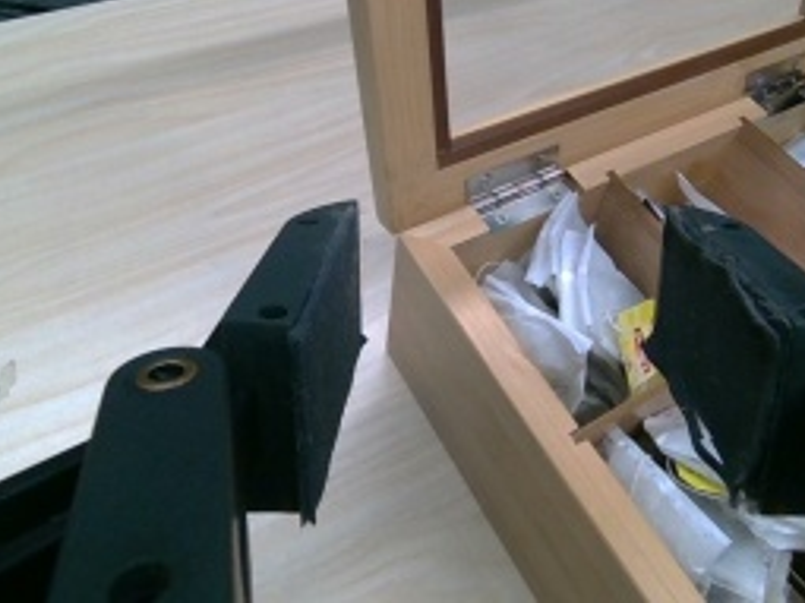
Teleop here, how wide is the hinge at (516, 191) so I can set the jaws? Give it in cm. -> About 1.8 cm.
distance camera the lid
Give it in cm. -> Approximately 22.8 cm.
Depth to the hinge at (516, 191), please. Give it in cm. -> About 23.0 cm.
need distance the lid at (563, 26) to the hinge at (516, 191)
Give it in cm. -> Around 5.7 cm.
